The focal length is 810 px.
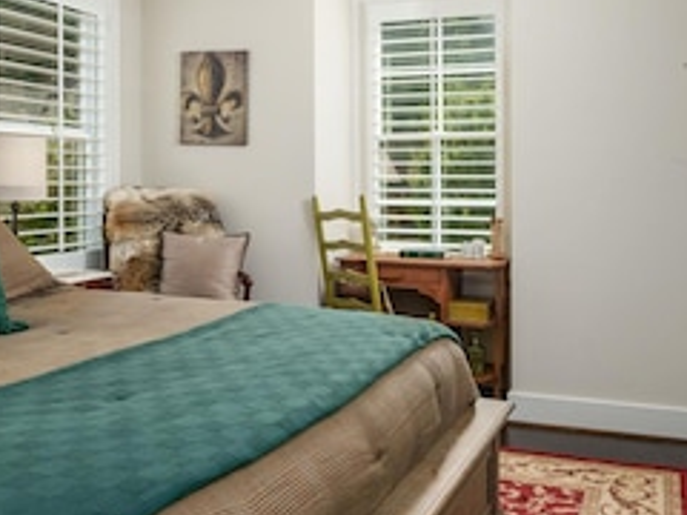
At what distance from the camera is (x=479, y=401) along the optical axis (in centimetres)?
256

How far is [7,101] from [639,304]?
3.04 meters

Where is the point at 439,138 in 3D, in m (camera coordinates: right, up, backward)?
(0.54, 0.68, -4.55)

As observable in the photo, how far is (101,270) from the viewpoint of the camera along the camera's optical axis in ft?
14.0

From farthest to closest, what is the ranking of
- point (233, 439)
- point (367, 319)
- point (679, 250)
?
point (679, 250) → point (367, 319) → point (233, 439)

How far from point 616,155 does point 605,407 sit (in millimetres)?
1163

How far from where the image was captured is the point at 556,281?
3.89 meters

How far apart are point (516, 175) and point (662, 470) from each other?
143cm

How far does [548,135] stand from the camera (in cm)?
383

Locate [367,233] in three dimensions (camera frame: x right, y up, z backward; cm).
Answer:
(12, 13, -400)

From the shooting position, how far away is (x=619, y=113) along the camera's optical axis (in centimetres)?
371

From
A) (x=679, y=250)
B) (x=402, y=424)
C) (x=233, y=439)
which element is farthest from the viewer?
(x=679, y=250)

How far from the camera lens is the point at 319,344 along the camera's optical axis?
82.5 inches

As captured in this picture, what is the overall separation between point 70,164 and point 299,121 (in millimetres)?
1198

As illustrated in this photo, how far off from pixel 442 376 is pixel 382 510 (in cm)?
55

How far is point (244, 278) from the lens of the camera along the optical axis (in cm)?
421

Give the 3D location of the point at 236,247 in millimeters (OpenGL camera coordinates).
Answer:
(-542, 62, -4072)

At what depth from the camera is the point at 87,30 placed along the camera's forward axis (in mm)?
4141

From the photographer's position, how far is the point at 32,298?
2.77 meters

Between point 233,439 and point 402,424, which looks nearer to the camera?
point 233,439

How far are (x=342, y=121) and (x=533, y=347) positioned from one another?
1637mm

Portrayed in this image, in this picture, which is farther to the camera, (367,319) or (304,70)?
(304,70)

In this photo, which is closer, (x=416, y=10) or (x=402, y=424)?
(x=402, y=424)
